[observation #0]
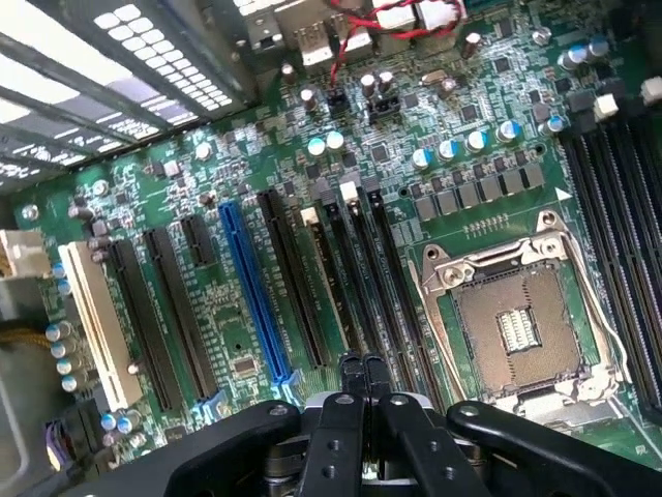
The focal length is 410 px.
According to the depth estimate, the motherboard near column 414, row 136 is 195 mm from the camera.
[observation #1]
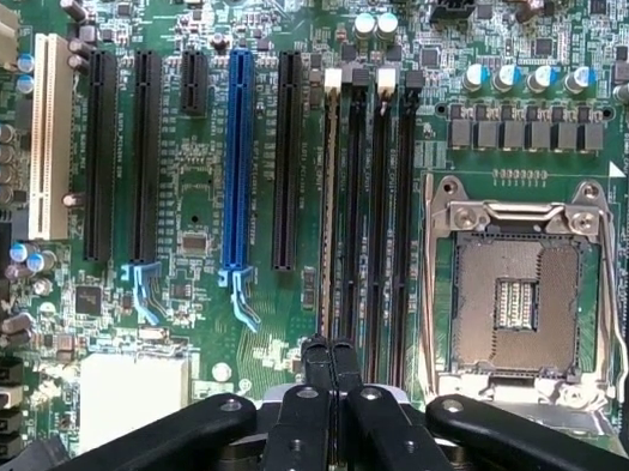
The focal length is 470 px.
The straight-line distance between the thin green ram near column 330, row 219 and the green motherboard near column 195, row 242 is 59 mm.
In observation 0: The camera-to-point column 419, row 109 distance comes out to 194 mm.
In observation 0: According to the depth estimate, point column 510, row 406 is 195 mm from the camera.
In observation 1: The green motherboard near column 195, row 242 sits 202 mm from the camera.
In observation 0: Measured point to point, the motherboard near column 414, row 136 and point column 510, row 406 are 138 mm apart.
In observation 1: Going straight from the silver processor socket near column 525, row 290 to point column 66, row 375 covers 200 mm.
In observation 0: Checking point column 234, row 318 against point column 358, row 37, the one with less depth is point column 358, row 37.
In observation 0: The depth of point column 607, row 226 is 188 mm.
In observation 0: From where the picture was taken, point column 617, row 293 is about 187 mm away.
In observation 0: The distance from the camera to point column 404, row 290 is 194 mm.
